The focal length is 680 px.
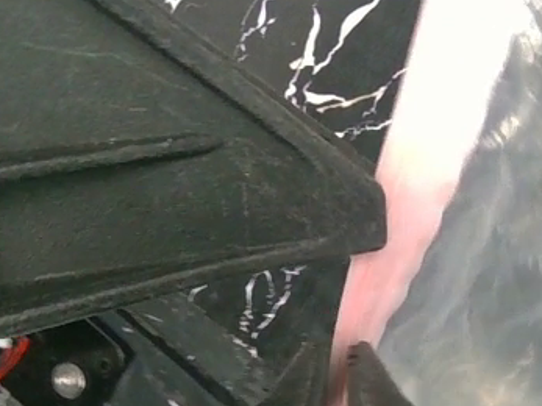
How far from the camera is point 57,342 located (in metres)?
0.402

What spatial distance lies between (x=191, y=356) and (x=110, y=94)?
0.914 ft

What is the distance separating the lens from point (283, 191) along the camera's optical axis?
0.388 ft

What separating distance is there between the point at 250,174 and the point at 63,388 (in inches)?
12.80

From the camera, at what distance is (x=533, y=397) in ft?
0.972

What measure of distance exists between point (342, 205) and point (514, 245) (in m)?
0.213

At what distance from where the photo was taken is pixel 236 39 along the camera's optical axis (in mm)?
373

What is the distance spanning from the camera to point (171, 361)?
1.231 feet

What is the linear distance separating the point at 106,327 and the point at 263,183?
299 mm

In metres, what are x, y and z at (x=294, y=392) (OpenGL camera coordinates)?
(0.004, -0.031, -0.110)

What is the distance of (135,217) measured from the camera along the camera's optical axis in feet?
0.379

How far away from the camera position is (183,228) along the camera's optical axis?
0.384ft

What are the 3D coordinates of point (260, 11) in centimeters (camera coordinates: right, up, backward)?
(-0.4, 9.9, -36.9)

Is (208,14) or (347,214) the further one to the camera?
(208,14)

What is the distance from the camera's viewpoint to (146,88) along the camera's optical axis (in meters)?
0.112

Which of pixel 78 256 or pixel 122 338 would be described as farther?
pixel 122 338

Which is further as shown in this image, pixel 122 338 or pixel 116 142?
pixel 122 338

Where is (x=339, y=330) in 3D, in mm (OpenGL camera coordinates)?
(15, -27, -140)

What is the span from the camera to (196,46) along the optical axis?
4.32 inches

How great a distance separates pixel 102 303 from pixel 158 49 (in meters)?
0.041

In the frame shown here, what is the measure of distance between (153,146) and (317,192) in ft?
0.094
